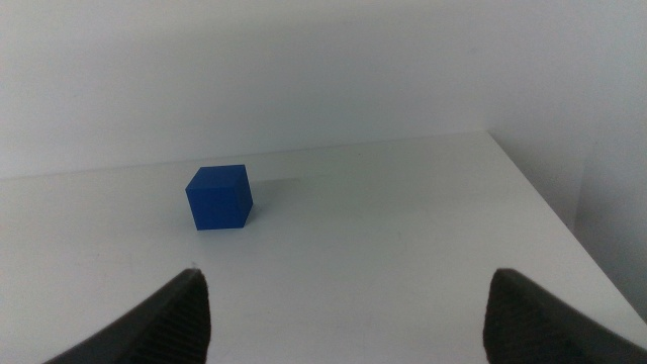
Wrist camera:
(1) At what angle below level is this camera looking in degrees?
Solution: 27°
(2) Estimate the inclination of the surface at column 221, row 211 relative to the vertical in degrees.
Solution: 4°
